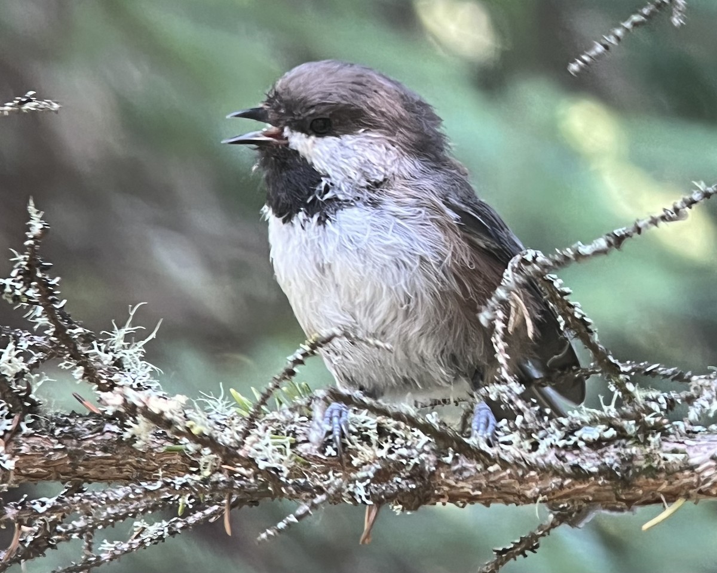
**I'd like the distance from the camera to the boreal chickadee.
A: 0.111 m
B: 0.039 m
C: 0.188 m
D: 0.065 m**
C

